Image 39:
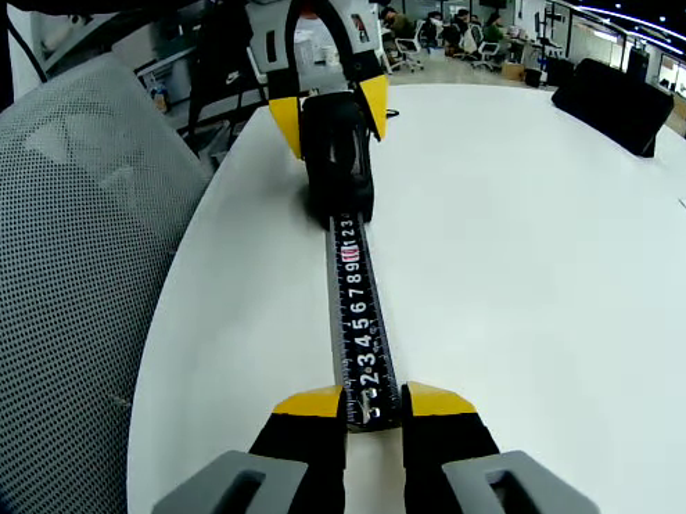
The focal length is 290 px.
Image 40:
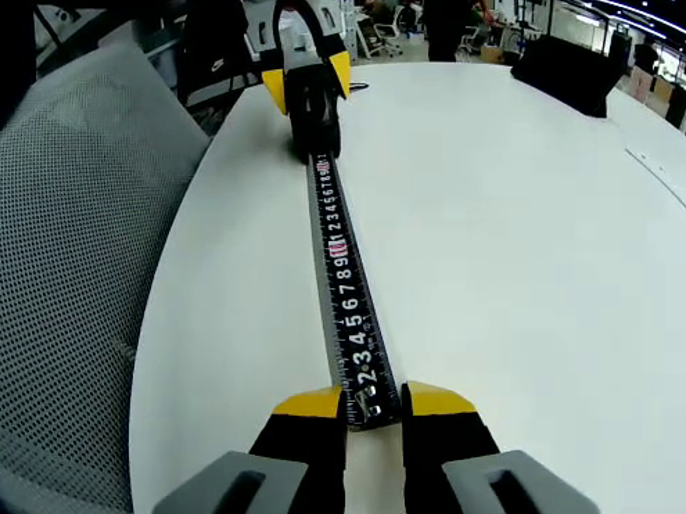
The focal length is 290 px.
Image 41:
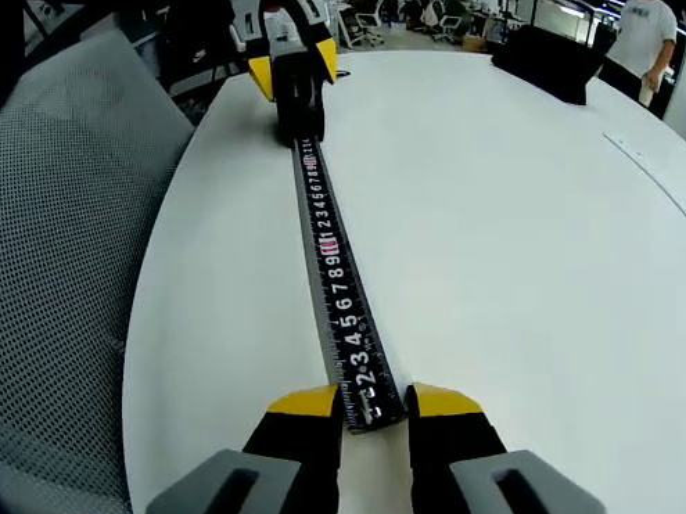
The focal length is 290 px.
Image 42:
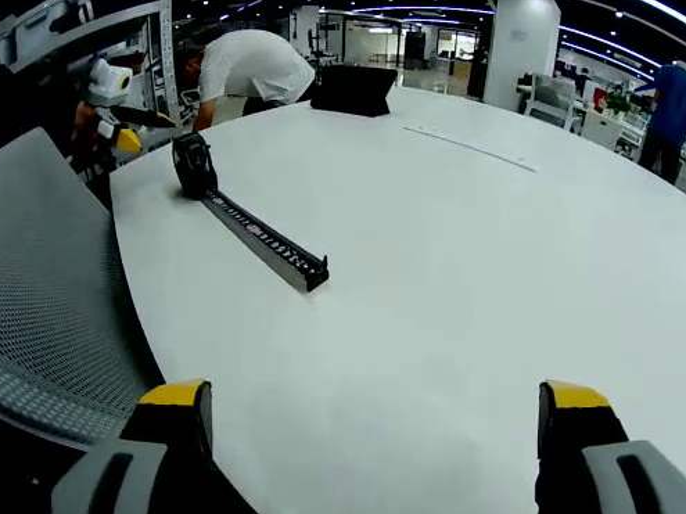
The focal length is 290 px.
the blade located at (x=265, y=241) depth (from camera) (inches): 11.0
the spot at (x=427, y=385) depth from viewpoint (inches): 6.8
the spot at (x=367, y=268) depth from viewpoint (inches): 10.3
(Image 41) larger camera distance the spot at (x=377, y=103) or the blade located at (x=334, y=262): spot at (x=377, y=103)
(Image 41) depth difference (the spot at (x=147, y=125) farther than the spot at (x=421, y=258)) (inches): 3.3
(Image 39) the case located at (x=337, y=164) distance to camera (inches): 7.1
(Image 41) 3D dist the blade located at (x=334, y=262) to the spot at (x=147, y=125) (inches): 11.3
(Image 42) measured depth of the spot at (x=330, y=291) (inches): 9.5
